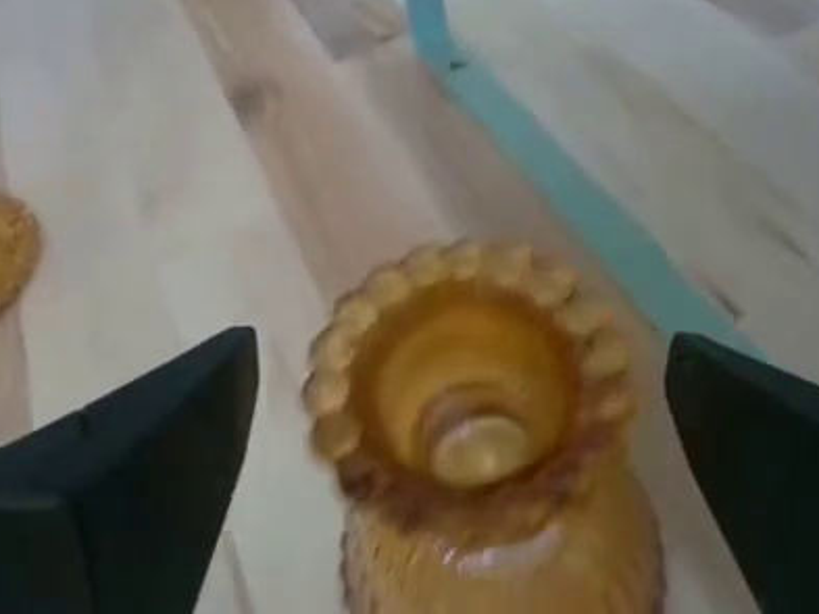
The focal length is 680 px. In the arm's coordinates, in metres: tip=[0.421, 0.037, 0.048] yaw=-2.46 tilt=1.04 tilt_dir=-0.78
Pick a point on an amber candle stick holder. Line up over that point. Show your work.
Amber candle stick holder: at (480, 354)
Spot straight below the gripper: (466, 360)
Gap right in the picture ≈ 0.003 m
Gap up in the picture ≈ -0.010 m
Picture right, in the arm's axes = (cos(yaw), sin(yaw)) = (cos(-2.46), sin(-2.46)) = (-0.777, -0.630)
Picture up, in the arm's axes = (-sin(yaw), cos(yaw)) = (0.630, -0.777)
Move = gap right × picture right + gap up × picture up = 0.003 × (-0.777, -0.630) + (-0.010) × (0.630, -0.777) = (-0.009, 0.006) m
Goal = tip + move = (0.421, 0.037) + (-0.009, 0.006) = (0.412, 0.043) m
Distance to move = √((-0.009)² + 0.006²) = 0.011 m
Lined up before moving (within 0.02 m)? 0.011 < 0.02, so yes
